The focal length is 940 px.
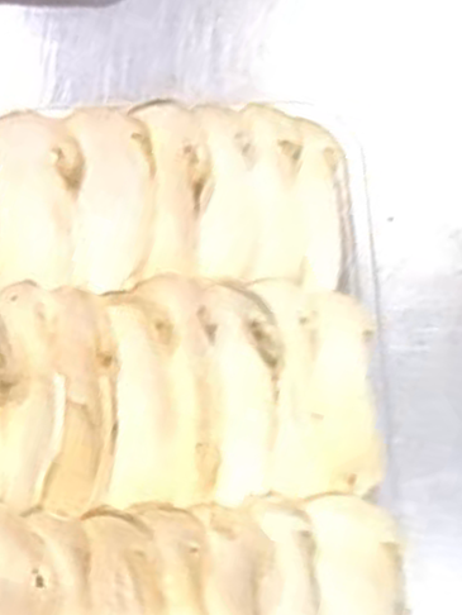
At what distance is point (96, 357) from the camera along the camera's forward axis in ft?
0.76

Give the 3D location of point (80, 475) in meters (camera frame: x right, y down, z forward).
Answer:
(-0.037, 0.041, 0.228)

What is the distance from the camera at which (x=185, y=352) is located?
237 mm

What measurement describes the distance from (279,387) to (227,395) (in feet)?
0.04

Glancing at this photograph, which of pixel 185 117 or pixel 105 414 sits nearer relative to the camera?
pixel 105 414

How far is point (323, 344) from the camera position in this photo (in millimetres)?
248

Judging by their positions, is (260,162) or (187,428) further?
(260,162)

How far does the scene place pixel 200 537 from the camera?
0.722ft

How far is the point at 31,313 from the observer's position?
0.23 meters

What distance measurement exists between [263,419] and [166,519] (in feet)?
0.12

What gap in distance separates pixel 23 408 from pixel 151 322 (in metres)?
0.04

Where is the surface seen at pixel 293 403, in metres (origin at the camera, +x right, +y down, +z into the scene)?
(0.016, 0.024, 0.242)

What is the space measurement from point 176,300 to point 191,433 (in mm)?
34

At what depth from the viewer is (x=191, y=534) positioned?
22.0cm

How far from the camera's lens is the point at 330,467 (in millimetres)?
241

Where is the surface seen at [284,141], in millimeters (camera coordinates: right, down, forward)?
(14, -45, 264)

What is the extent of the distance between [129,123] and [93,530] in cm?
10.7

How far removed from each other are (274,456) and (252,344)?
2.9cm

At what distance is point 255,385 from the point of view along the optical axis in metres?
0.24

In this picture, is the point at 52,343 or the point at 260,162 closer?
the point at 52,343

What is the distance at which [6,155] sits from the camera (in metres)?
0.25
